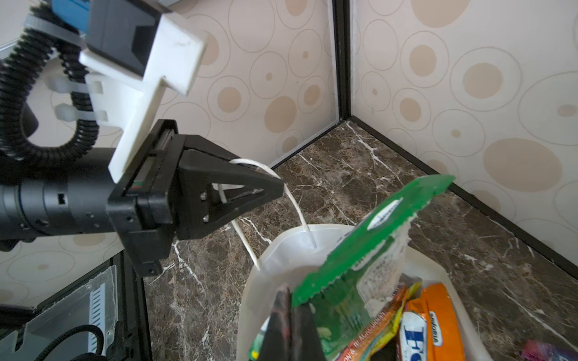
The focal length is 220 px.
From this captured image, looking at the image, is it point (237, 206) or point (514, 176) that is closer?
point (237, 206)

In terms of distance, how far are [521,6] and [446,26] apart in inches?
3.81

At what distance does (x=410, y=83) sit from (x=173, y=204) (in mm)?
530

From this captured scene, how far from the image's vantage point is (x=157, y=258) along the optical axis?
0.138 meters

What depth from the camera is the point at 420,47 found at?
1.358ft

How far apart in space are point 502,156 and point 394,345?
39.6cm

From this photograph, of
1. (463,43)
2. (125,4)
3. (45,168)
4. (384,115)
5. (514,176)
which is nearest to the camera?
(125,4)

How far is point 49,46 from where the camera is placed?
4.03 inches

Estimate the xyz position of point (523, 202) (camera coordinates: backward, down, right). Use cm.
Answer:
(-40.0, 3.9, 44.4)

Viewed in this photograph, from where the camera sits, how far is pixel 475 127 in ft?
1.329

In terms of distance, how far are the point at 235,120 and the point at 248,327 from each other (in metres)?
0.450

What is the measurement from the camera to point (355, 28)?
1.706 feet

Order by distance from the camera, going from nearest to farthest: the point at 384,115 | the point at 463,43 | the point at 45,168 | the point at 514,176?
the point at 45,168, the point at 463,43, the point at 514,176, the point at 384,115

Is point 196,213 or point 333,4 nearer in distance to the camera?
point 196,213

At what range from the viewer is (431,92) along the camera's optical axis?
0.444m

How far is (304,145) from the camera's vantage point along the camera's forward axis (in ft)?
2.337

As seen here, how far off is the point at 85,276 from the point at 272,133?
2.033 ft

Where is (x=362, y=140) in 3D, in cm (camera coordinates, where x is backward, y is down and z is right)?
(-61.9, -10.8, 21.3)

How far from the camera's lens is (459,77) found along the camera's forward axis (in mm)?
384

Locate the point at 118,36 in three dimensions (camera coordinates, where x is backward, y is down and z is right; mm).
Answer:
(-97, -61, -77)

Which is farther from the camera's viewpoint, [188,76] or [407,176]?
[407,176]

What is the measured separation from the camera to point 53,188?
0.129m

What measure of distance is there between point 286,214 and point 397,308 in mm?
356
